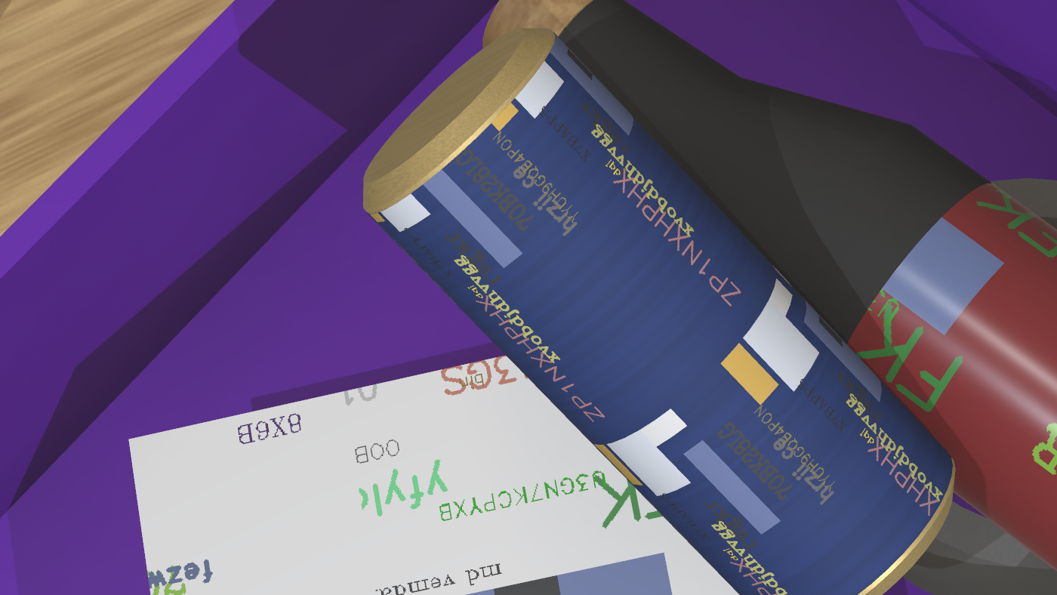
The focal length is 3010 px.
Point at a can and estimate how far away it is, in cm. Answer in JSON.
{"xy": [657, 326], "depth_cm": 60.2}
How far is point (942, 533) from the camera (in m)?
0.690
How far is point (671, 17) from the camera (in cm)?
78.3
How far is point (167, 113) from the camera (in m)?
0.653
